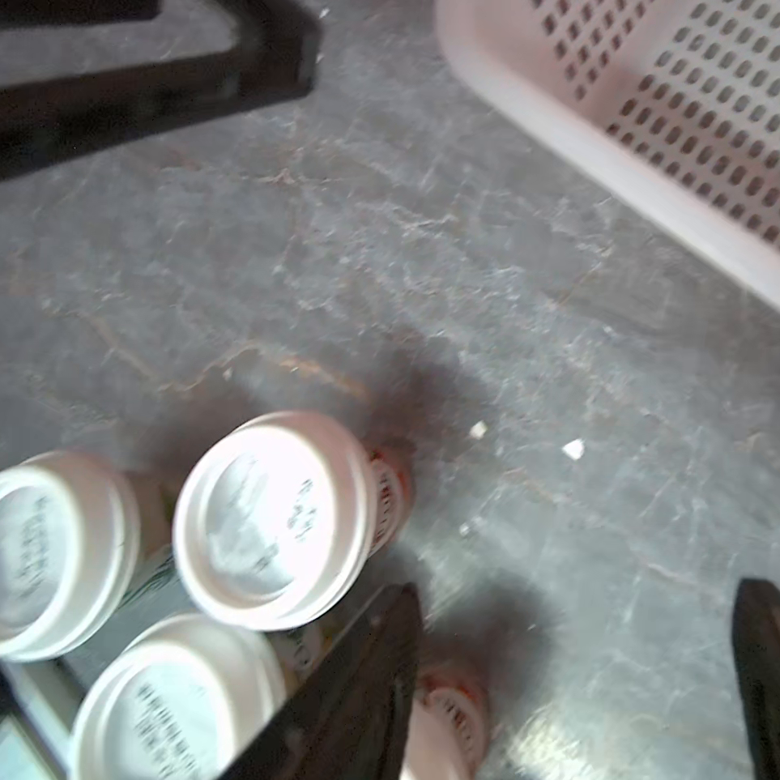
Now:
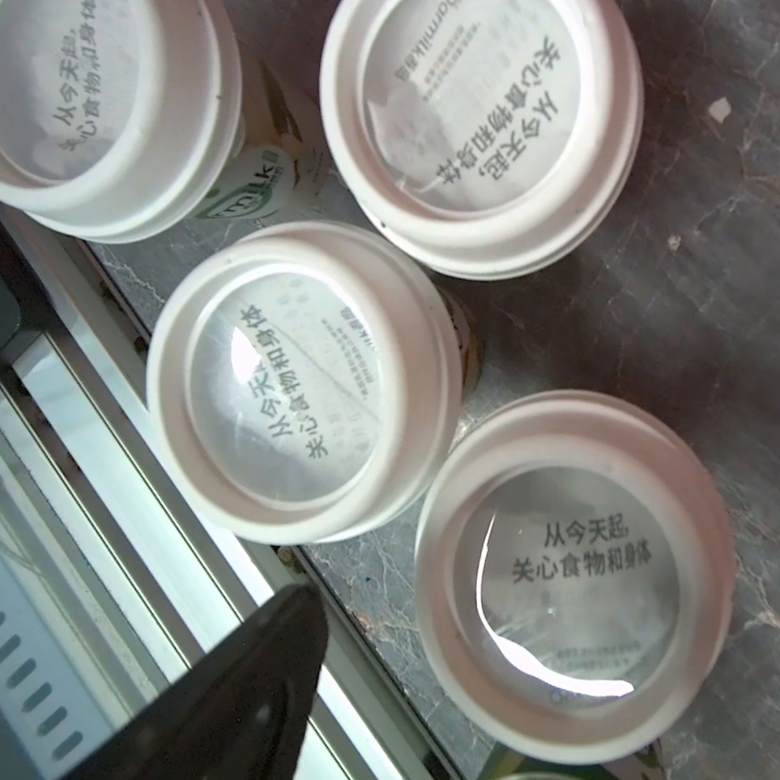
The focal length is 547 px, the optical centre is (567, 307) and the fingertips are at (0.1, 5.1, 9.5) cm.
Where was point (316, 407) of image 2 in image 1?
[192, 746]
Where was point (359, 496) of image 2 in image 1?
out of view
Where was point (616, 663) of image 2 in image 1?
out of view
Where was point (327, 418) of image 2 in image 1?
[200, 753]
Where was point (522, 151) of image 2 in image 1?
[304, 541]
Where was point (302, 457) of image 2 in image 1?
out of view
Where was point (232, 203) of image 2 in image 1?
[144, 589]
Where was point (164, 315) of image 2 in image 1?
[84, 705]
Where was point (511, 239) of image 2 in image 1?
[300, 602]
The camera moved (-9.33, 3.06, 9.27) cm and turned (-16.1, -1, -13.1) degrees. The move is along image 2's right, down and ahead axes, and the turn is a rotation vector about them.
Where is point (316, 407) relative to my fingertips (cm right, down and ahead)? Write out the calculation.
Match in image 1: (192, 746)
Lens distortion: small
With the camera's turn undone = (192, 746) rotated by (16.1, 1, 13.1) degrees = (196, 457)
Parallax in x = 196 - 316 = -120 px
Pixels from centre = 196 - 567 = -371 px
Depth = (focal length * move right - pixels from centre * move ahead) / parallax = (547 * (-9.33) - (-371) * 9.27) / (-120) = (-5103.51 - (-3439.17)) / (-120) = -1664.34 / (-120) = 13.9 cm
Right of the camera = (x - centre x) * depth / focal length = (316 - 567) * 13.9 / 547 = -6.4 cm
Down from the camera = (y - centre y) * depth / focal length = (407 - 307) * 13.9 / 547 = 2.5 cm
From the fingertips = (right, down, depth) - fingertips = (-6.4, 2.5, 13.9) - (0.1, 5.1, 9.5) = (-6.5, -2.6, 4.4) cm
Would closing now pinch that exact spot? no
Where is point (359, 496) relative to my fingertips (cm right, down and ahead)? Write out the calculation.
Match in image 1: out of view, so can't triangulate
Estimated depth: about 11.6 cm
Right of the camera: about -4.4 cm
Down from the camera: about 3.8 cm
From the fingertips = (right, down, depth) - fingertips = (-4.4, 3.8, 11.6) - (0.1, 5.1, 9.5) = (-4.5, -1.3, 2.1) cm
Would closing now pinch that exact spot? no
